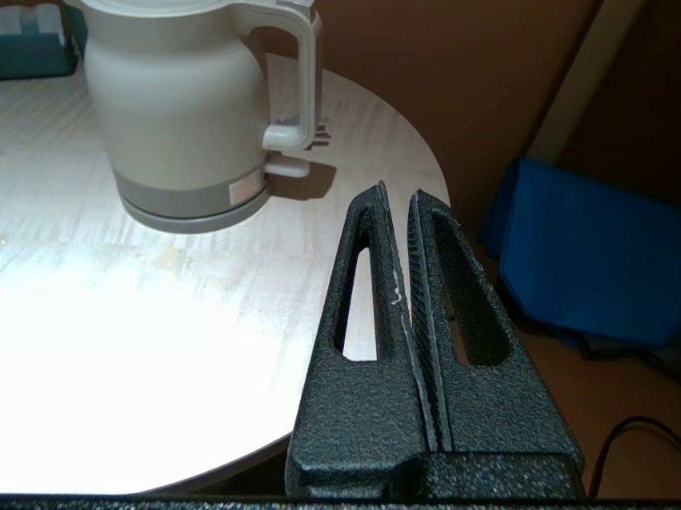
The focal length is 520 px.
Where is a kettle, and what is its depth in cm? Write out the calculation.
Location: (186, 95)
Edges: (97, 113), (321, 47)
Apparent span = √((321 − 97)² + (113 − 47)²) = 234 px
Actual span ≈ 16.6 cm
Distance = focal length × actual span ÷ apparent span = 520 × 16.6 ÷ 234 = 36.9 cm
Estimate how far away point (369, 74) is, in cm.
73.1
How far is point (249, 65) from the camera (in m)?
0.37
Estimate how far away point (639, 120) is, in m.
0.70
